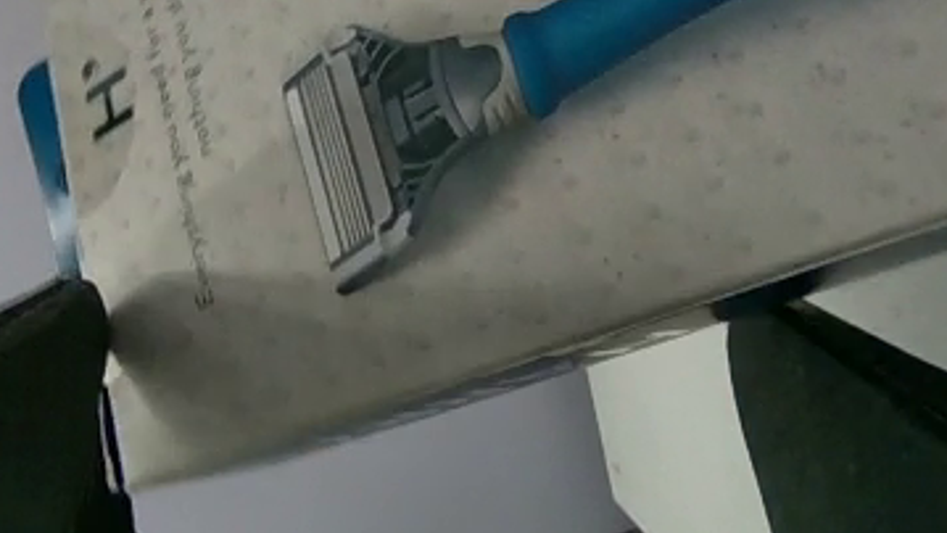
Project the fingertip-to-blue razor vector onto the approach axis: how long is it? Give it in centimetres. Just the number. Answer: 0.5
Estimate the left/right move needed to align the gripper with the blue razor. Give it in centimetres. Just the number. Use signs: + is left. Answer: 0.1
